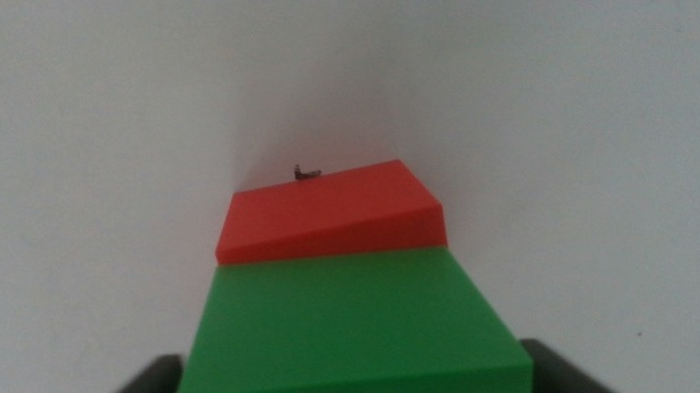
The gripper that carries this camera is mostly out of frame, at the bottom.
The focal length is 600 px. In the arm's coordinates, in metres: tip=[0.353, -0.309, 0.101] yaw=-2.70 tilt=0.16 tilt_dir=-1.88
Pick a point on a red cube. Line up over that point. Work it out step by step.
Red cube: pixel (329, 217)
Going straight down, the gripper lands at: (361, 389)
Error right in the picture ≈ -0.003 m
Error up in the picture ≈ 0.029 m
Picture right, in the arm's axes = (cos(yaw), sin(yaw)) = (cos(-2.70), sin(-2.70)) = (-0.904, -0.427)
Picture up, in the arm's axes = (-sin(yaw), cos(yaw)) = (0.427, -0.904)
Move = error right × picture right + error up × picture up = -0.003 × (-0.904, -0.427) + 0.029 × (0.427, -0.904) = (0.015, -0.025) m
Goal = tip + move = (0.353, -0.309) + (0.015, -0.025) = (0.368, -0.334) m
Length of the move = √(0.015² + (-0.025)²) = 0.029 m
Lined up before moving (within 0.02 m)? 0.029 ≥ 0.02, so no
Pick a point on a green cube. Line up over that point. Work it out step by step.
Green cube: pixel (356, 361)
Going straight down, the gripper lands at: (361, 389)
Error right in the picture ≈ -0.004 m
Error up in the picture ≈ 0.017 m
Picture right, in the arm's axes = (cos(yaw), sin(yaw)) = (cos(-2.70), sin(-2.70)) = (-0.904, -0.427)
Picture up, in the arm's axes = (-sin(yaw), cos(yaw)) = (0.427, -0.904)
Move = error right × picture right + error up × picture up = -0.004 × (-0.904, -0.427) + 0.017 × (0.427, -0.904) = (0.011, -0.014) m
Goal = tip + move = (0.353, -0.309) + (0.011, -0.014) = (0.364, -0.323) m
Length of the move = √(0.011² + (-0.014)²) = 0.018 m
Lined up before moving (within 0.02 m)? 0.018 < 0.02, so yes
